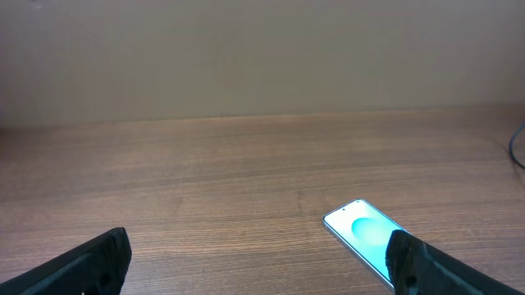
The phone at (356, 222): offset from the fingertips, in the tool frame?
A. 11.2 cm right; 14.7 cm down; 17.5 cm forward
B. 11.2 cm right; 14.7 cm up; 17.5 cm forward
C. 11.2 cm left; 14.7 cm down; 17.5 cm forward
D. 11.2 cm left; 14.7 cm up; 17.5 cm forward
A.

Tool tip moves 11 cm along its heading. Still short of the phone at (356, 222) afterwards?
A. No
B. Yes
B.

